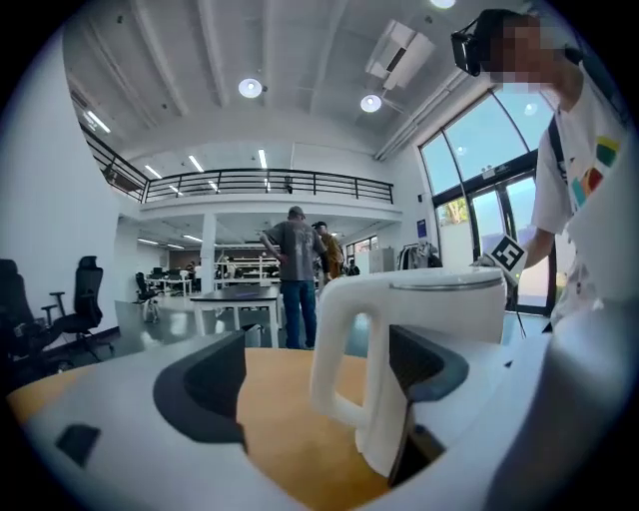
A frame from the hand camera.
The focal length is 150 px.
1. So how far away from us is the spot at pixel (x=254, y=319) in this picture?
291 centimeters.
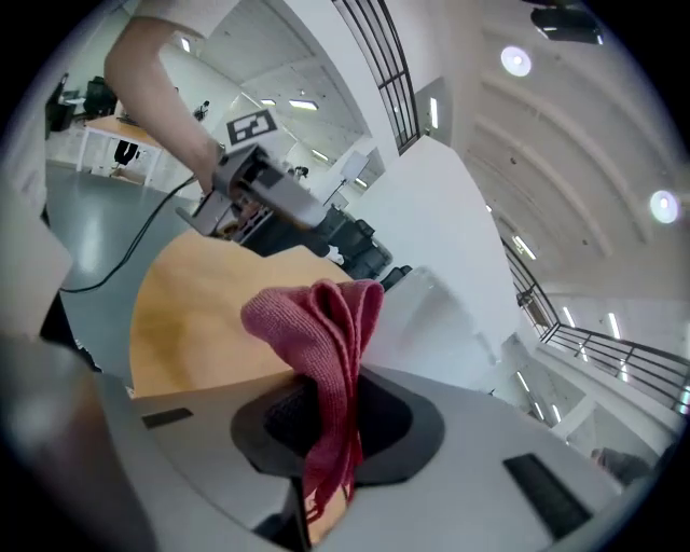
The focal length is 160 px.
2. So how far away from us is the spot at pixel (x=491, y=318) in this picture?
217 centimeters.
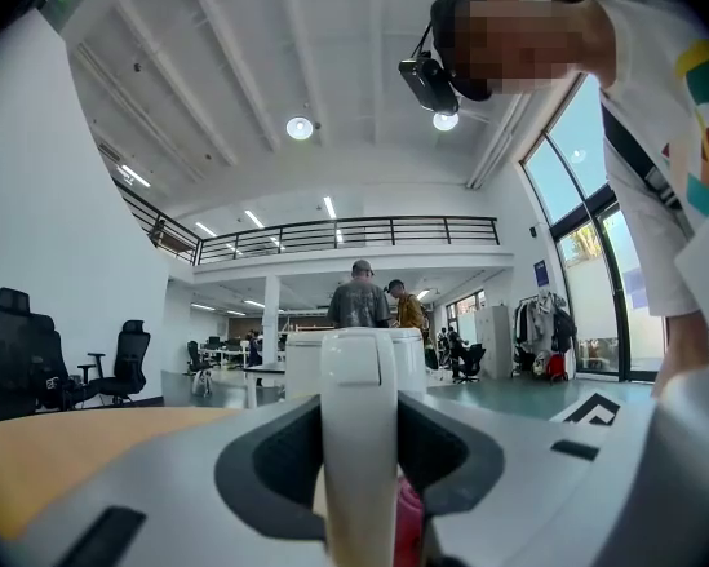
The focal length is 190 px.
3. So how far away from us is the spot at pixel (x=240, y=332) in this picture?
770 centimeters.
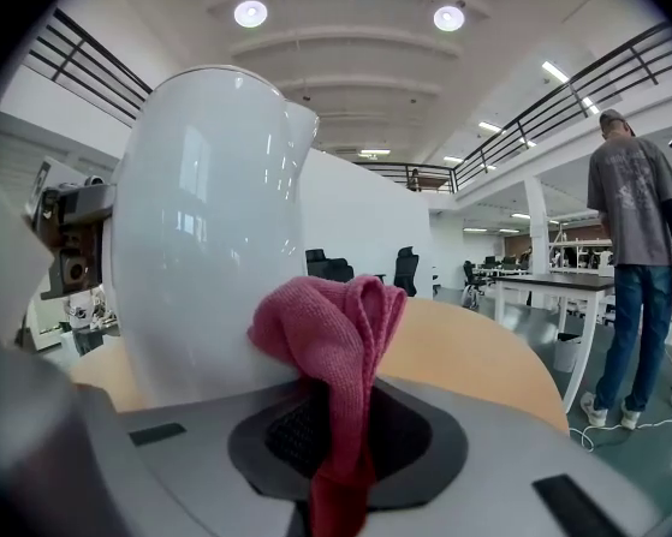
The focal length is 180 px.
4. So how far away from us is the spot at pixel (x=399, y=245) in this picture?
299 centimeters.
